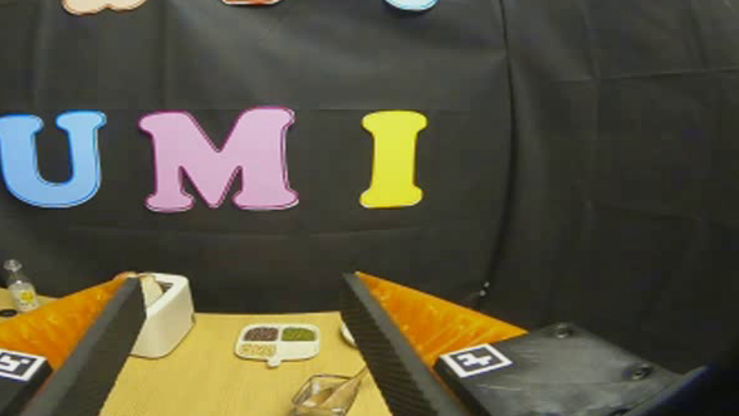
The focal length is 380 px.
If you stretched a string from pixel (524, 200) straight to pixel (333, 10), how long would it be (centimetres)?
around 75.9 cm
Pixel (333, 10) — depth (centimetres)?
around 77.8 cm
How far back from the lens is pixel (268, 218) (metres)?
around 0.849 m
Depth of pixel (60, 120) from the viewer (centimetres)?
around 65.0 cm
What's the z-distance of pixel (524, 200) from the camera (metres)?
around 1.010 m
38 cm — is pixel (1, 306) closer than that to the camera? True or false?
false
